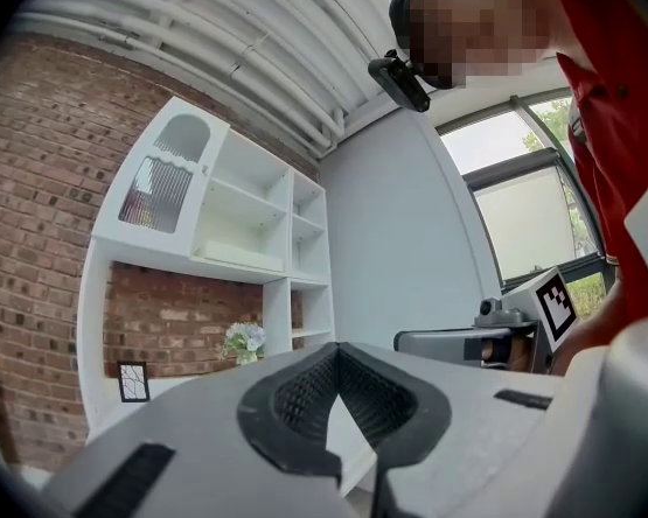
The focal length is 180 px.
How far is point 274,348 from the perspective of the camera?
759mm

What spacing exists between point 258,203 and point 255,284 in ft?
1.494

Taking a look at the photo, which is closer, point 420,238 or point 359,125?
point 420,238

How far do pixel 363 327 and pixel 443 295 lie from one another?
1.768 ft

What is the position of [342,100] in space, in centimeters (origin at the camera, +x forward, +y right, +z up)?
(137.6, 16.4, 155.3)

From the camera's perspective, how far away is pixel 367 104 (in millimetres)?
1383

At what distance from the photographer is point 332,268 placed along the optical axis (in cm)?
137.8

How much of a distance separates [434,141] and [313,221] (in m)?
1.095

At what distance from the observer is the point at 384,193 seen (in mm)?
1228

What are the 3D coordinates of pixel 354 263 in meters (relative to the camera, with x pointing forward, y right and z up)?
(1.265, 0.220, -0.030)

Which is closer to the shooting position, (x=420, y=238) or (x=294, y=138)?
(x=420, y=238)

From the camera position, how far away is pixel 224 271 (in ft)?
2.131

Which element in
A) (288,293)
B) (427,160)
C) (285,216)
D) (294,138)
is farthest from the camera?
(294,138)

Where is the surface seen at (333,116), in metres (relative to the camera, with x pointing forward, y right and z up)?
(1.490, 0.078, 1.446)

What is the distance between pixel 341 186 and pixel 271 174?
720 millimetres

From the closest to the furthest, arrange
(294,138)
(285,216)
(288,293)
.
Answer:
(288,293), (285,216), (294,138)

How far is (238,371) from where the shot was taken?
72 mm

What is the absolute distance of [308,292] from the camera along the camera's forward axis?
106.4 centimetres

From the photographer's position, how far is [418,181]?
3.525 feet

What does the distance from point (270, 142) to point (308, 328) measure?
4.931ft

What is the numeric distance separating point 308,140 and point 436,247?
4.623 feet

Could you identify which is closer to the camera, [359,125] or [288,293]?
[288,293]

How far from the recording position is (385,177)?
124.5cm
